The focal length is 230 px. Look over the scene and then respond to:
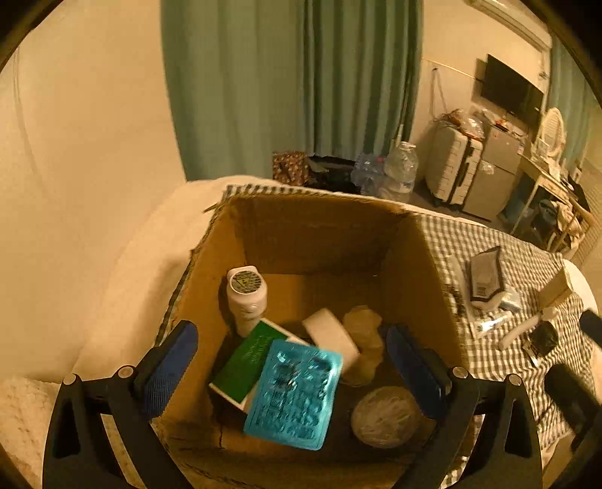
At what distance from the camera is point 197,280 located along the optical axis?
0.611ft

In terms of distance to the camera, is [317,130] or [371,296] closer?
[371,296]

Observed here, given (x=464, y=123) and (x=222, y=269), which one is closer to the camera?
(x=222, y=269)

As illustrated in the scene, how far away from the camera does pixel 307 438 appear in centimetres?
14.0

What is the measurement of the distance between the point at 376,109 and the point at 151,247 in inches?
75.06

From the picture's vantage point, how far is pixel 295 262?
0.324 metres

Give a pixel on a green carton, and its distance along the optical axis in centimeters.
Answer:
(245,365), 18.8 centimeters

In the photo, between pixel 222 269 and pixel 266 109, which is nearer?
pixel 222 269

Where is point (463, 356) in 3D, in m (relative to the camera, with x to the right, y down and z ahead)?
(0.135, 0.078, 0.132)

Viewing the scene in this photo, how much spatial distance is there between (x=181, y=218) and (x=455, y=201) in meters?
1.848

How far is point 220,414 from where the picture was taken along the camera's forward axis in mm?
210

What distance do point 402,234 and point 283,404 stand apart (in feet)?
0.731

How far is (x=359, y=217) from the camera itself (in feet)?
0.830

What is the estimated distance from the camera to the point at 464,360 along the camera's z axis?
0.129 metres

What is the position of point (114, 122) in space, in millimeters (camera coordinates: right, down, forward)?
(-297, -227, 253)

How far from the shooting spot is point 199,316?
187 mm

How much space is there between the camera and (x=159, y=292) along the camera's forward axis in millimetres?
317

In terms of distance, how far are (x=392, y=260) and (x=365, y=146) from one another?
6.133 ft

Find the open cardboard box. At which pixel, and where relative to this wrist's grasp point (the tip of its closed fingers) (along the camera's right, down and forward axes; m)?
(320, 230), offset (0.035, -0.067, 0.144)
